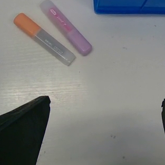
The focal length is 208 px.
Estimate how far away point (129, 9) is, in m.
0.371
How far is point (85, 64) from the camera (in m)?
0.368
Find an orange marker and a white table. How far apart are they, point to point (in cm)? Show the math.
Orange marker: pixel (44, 39), depth ≈ 34.8 cm
White table: pixel (117, 109), depth ≈ 36.7 cm
Gap in the image plane ≈ 17.2 cm
Depth gap = 36.7 - 34.8 = 1.9 cm
Total distance = √(gap in the image plane² + depth gap²) = √(17.2² + 1.9²) = 17.3 cm
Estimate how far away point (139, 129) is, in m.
0.369
